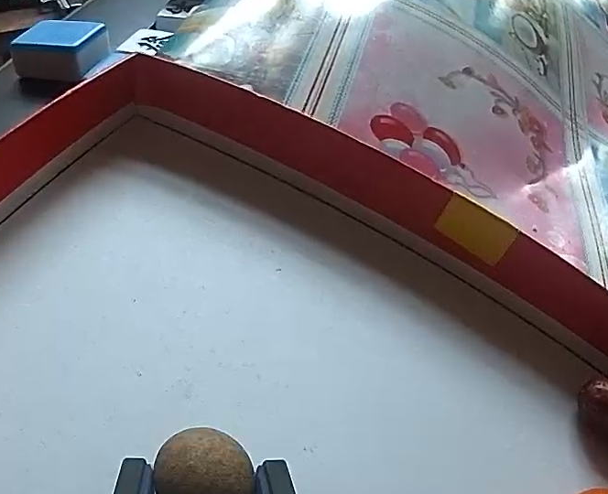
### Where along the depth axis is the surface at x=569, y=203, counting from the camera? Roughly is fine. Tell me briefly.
It's 260 millimetres away.

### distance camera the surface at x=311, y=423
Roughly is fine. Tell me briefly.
It's 141 millimetres away.

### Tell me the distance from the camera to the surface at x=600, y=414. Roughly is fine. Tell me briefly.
Roughly 155 millimetres.

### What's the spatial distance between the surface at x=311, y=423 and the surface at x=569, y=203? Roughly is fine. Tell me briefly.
That's roughly 190 millimetres.

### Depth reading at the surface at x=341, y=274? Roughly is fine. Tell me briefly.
Depth: 178 millimetres.

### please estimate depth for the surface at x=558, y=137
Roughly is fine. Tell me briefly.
296 millimetres from the camera.

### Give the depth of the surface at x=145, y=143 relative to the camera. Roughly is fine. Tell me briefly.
Around 200 millimetres.

